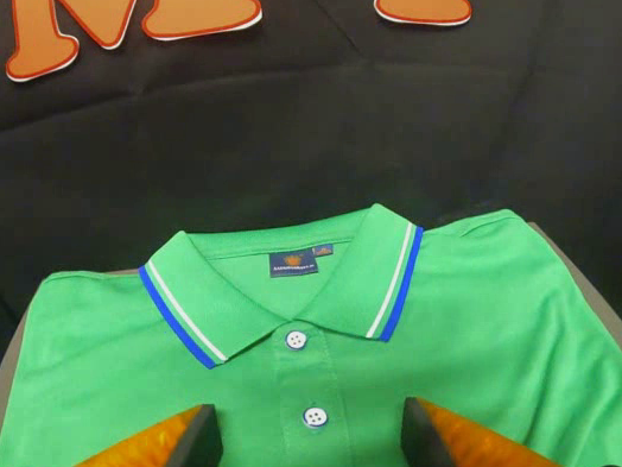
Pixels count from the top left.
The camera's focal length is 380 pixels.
[request] Which object, the surface at [40, 273] or the surface at [273, 88], has more distance to the camera?
[reply] The surface at [40, 273]
[request] Tell me how far into the scene the surface at [267, 122] sits, measured from the camera. [millimeters]
[reply] Approx. 511 mm
[request] whether the surface at [402, 120] is farther from the viewer than the surface at [425, 24]
[reply] Yes
[request] How far into the scene is the surface at [160, 112], counting from the camera? [millimeters]
[reply] Approx. 470 mm
[request] what's the real distance the surface at [160, 112] to the surface at [40, 273]
[millimeters]
[reply] Approx. 416 mm
[request] The surface at [305, 90] closer than 300 mm to the lens?
[reply] No
